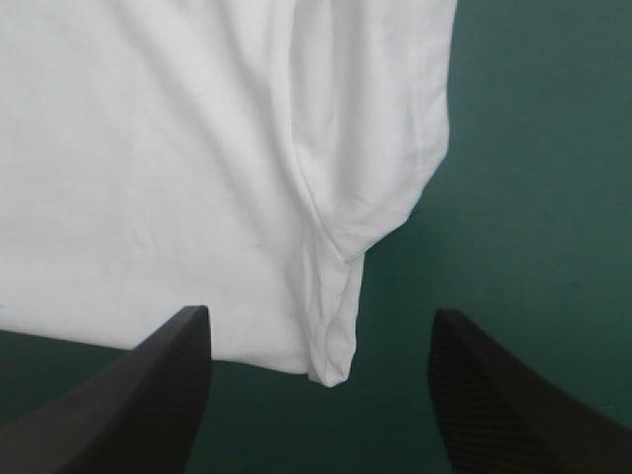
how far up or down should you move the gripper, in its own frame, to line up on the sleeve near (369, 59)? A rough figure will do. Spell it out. Up six centimetres.
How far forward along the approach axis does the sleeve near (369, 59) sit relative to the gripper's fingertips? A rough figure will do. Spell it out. Fourteen centimetres.
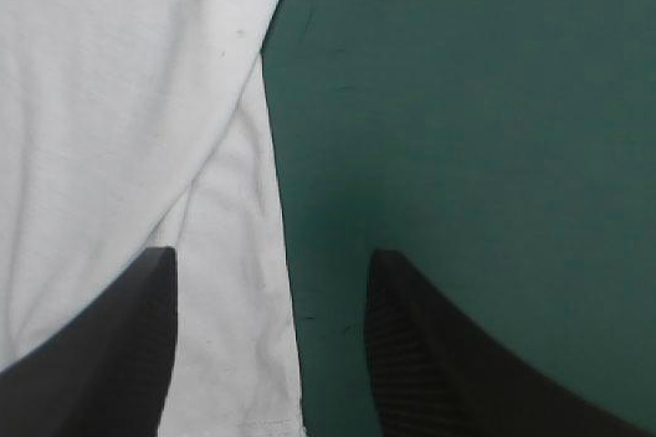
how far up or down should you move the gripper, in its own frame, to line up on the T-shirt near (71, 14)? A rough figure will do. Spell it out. Up one centimetre.
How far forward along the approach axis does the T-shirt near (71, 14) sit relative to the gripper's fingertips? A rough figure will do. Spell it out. Twenty-five centimetres.
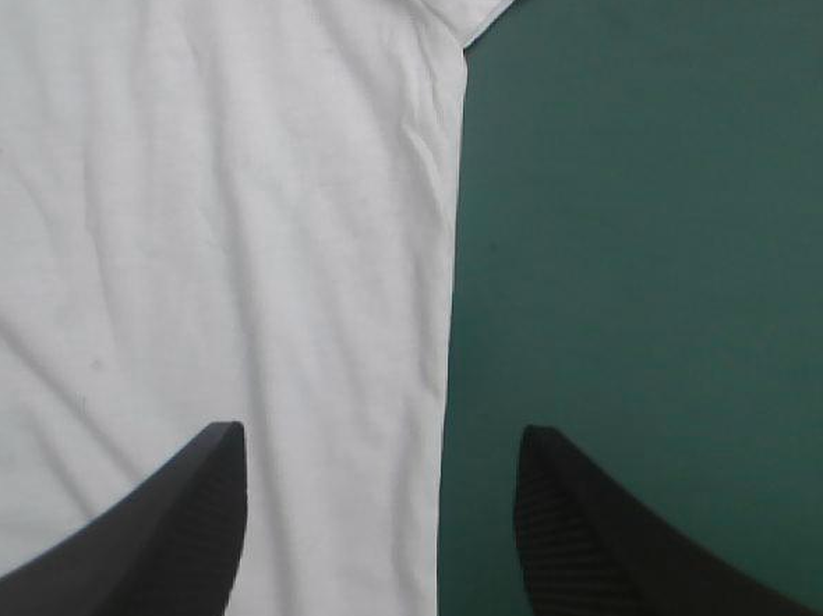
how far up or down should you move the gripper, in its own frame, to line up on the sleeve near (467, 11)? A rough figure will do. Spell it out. Up eight centimetres.
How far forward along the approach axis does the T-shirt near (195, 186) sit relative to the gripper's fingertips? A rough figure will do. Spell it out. Seventeen centimetres.
